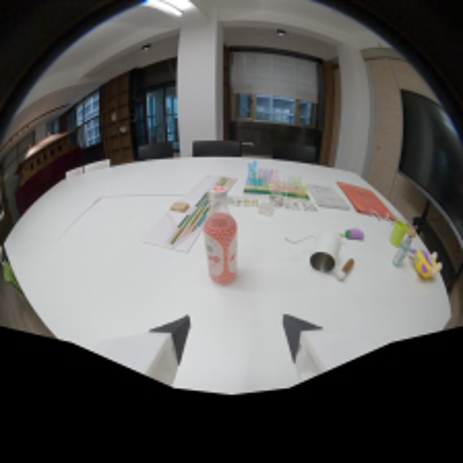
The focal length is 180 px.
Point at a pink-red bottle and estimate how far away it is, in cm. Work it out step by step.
Location: (220, 228)
Edge pixels: (205, 235), (236, 235)
Size in pixels = 236 - 205 = 31 px
Physical size: about 5.7 cm
Depth = focal length * physical size / size in pixels = 180 * 5.7 / 31 = 33.1 cm
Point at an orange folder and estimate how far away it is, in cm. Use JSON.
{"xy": [364, 201], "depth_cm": 76.4}
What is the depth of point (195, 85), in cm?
204.1
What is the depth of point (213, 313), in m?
0.347
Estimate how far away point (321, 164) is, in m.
4.126
